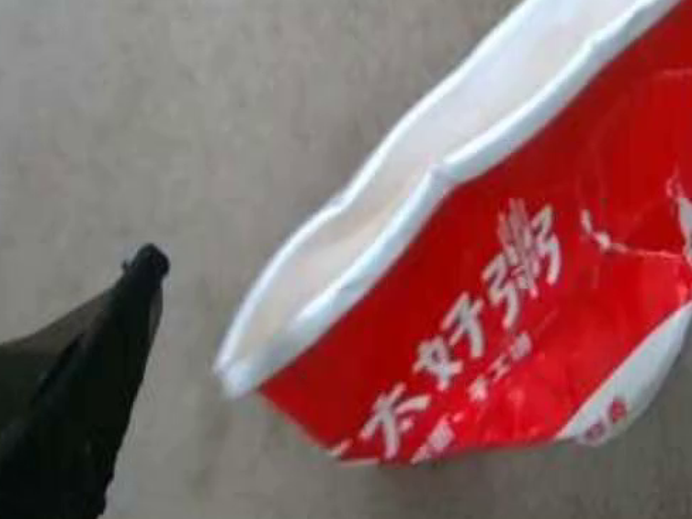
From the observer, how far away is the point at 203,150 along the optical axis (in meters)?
0.239

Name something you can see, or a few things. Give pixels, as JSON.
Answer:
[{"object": "crushed red-and-white paper cup", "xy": [566, 228]}]

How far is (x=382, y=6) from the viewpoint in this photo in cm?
23.5

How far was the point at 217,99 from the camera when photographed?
0.242 metres

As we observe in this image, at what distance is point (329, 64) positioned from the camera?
23.6 cm

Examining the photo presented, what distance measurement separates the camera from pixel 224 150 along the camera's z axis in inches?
9.36

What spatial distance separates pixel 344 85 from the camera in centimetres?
23.3
